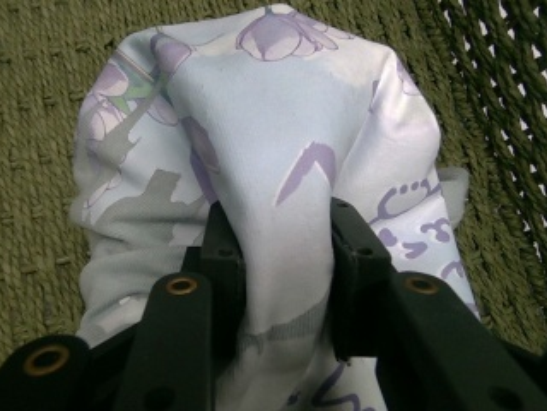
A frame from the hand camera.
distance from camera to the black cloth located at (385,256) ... Not in frame
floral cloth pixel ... (262,146)
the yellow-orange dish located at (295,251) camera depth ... No yellow-orange dish in view
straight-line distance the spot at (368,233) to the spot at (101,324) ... 7 centimeters
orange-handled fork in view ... No
